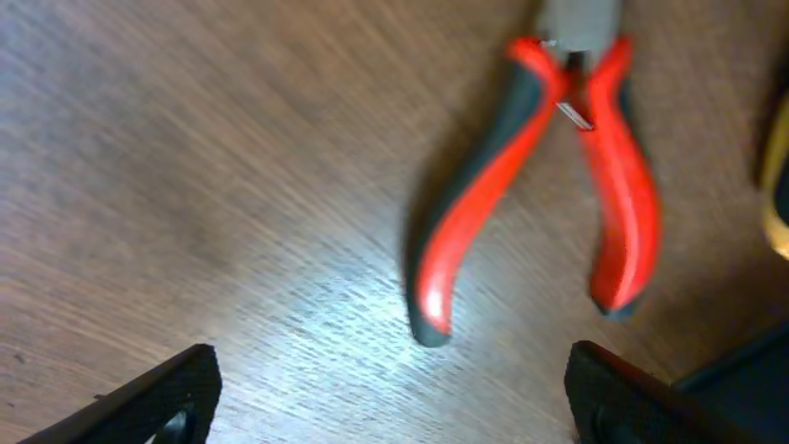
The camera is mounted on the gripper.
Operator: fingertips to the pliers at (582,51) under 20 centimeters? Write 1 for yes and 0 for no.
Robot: 1
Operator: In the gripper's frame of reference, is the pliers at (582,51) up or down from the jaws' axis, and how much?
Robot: 6.8 centimeters up
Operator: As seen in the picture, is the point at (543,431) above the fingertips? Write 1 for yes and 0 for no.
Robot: 0
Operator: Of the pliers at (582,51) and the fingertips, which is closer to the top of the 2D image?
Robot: the pliers at (582,51)
